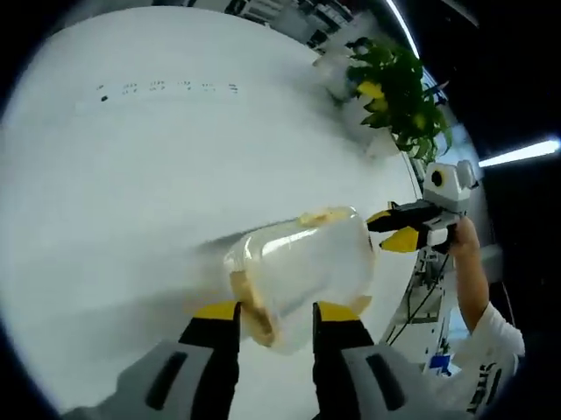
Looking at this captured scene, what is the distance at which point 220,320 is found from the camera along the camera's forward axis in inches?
3.24

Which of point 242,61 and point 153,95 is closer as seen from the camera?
point 153,95

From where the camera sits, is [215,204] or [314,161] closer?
[215,204]

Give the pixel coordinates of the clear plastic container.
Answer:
[301,263]

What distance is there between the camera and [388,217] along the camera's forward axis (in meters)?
0.234

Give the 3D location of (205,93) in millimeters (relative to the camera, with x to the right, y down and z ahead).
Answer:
(-110, -190, 221)

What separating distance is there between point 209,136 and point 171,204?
0.102 metres

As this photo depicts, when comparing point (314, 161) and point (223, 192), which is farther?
point (314, 161)

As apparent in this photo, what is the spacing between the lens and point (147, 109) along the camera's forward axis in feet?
0.531

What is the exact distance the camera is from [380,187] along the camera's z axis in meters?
0.505

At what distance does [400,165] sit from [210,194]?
1018 mm

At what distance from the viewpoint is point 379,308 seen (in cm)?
34.2

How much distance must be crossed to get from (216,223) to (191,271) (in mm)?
57

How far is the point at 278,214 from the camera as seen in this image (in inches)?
9.50

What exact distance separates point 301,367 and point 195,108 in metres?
0.391

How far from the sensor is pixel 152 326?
0.120 metres

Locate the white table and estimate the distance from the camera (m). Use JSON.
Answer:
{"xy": [131, 175], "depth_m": 0.143}

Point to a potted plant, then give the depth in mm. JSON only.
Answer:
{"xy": [396, 83], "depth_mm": 269}

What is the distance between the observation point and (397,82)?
26.6 cm

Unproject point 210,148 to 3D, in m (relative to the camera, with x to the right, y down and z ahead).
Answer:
(-0.083, -0.085, 0.207)
